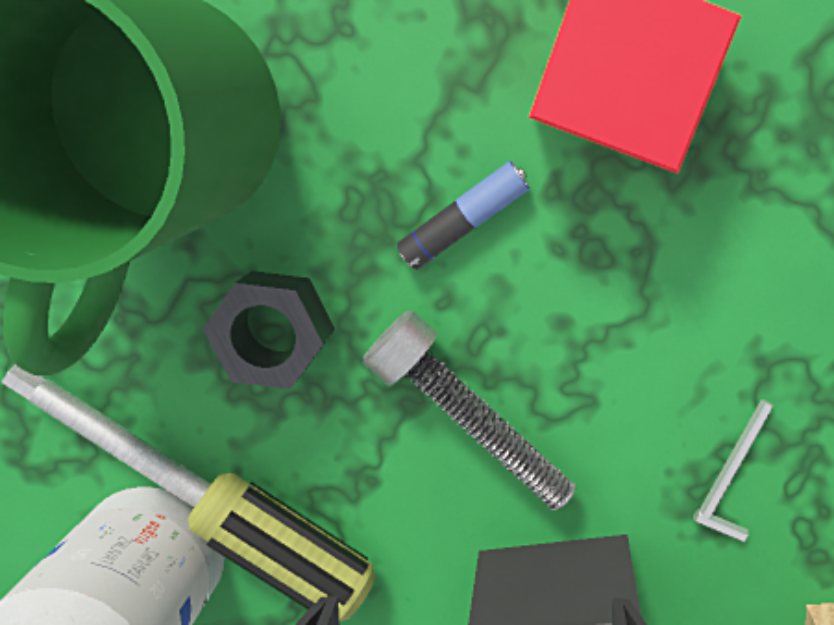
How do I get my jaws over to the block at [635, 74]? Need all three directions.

36 millimetres to the right, 91 millimetres up and 105 millimetres forward from the fingertips.

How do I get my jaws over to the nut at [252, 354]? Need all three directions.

80 millimetres to the left, 5 millimetres up and 139 millimetres forward from the fingertips.

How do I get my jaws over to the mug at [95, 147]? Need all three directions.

124 millimetres to the left, 70 millimetres up and 145 millimetres forward from the fingertips.

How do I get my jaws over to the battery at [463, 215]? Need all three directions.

12 millimetres to the left, 50 millimetres up and 137 millimetres forward from the fingertips.

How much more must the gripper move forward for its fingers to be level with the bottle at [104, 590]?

Roughly 92 millimetres ahead of the tips.

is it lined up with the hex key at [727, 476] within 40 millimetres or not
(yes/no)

no

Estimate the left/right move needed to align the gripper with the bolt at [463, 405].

13 millimetres to the left or so.

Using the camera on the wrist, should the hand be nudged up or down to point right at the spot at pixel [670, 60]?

Needs to go up.

